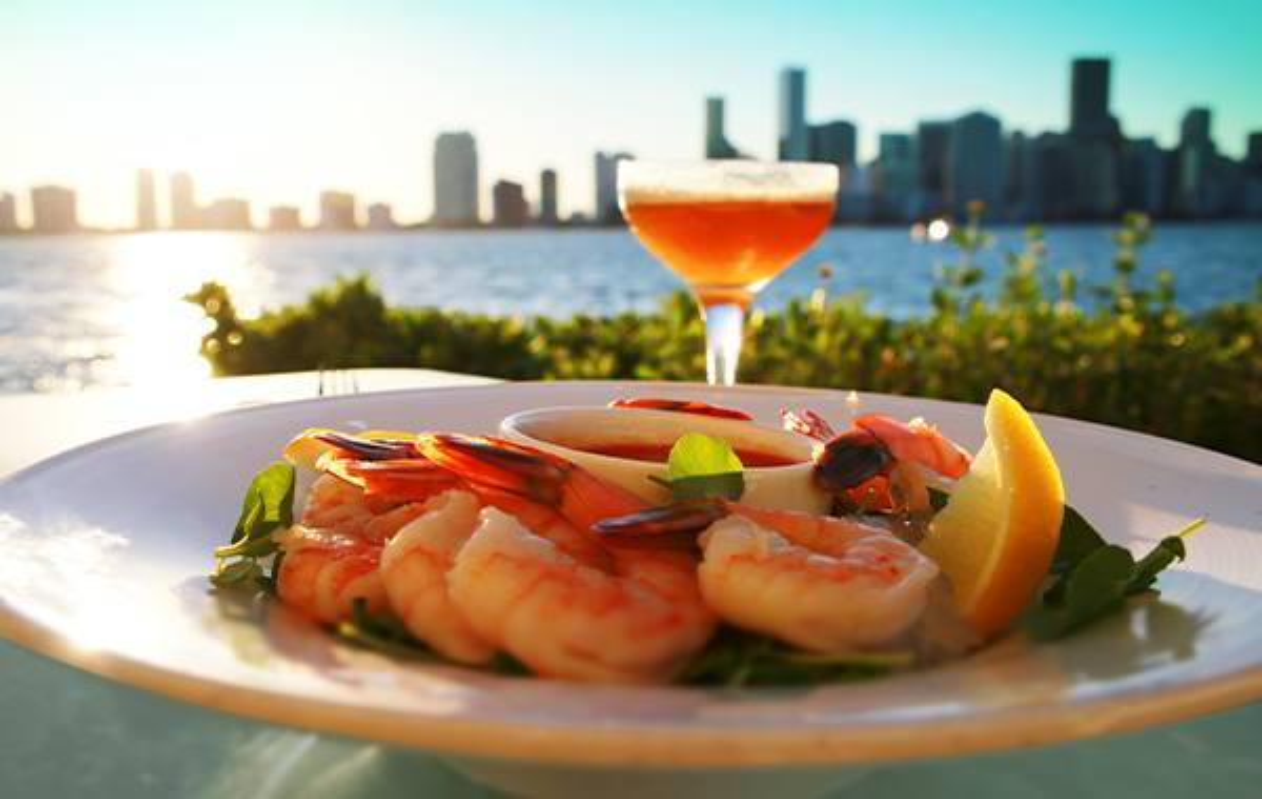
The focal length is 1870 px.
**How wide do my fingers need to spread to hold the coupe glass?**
Roughly 8.3 cm.

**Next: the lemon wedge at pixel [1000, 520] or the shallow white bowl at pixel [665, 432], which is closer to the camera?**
The lemon wedge sits closer.

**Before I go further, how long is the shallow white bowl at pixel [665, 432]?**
I make the shallow white bowl at pixel [665, 432] about 9.1 cm.

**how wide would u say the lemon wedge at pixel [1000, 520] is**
Approximately 2.6 cm.

